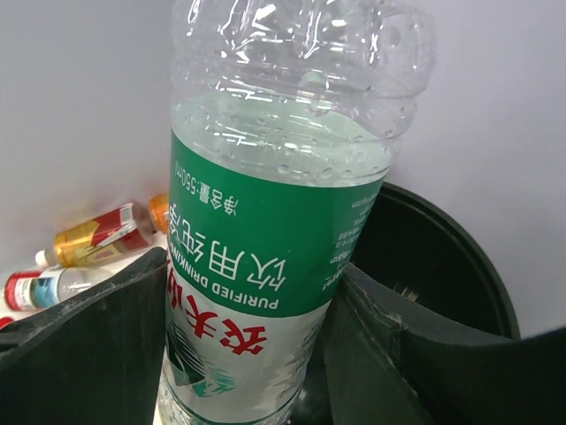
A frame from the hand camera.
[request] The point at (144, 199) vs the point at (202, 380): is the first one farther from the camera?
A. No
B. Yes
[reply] B
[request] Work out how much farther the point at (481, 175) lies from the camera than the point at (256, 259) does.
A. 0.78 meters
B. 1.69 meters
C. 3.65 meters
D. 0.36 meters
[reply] D
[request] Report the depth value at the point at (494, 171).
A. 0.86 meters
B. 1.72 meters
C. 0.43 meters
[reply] C
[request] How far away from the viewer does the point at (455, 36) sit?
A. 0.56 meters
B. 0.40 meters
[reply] B
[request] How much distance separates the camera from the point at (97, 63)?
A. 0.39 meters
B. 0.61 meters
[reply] A
